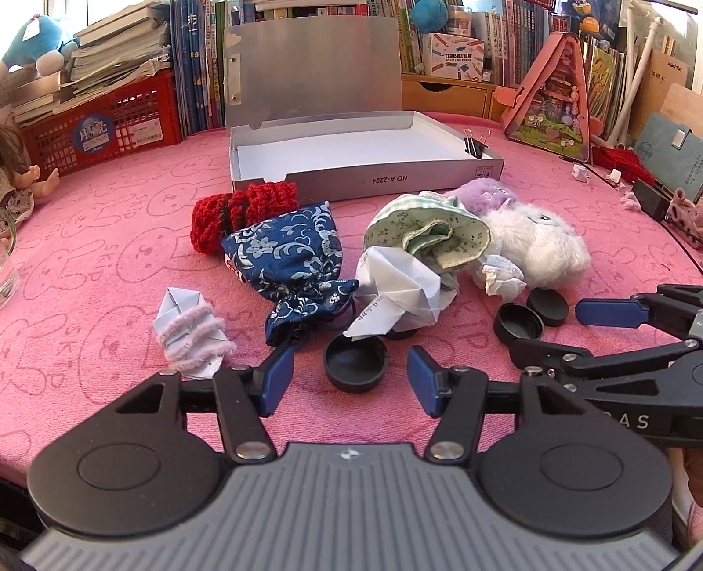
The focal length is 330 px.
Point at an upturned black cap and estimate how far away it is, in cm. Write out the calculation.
Position in the image: (356, 361)
Endpoints: (323, 363), (387, 365)
Span in the image = √((387 − 323)² + (365 − 363)²) = 64 px
Physical span ≈ 3.3 cm
Distance from the camera = focal length × physical span / span in the image = 330 × 3.3 / 64 = 17.0 cm
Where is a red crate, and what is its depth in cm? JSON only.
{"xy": [106, 128], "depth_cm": 44.6}
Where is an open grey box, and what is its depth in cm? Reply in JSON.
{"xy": [352, 152], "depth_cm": 41.2}
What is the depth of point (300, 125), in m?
0.455
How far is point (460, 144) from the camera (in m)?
0.406
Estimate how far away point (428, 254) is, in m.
0.199
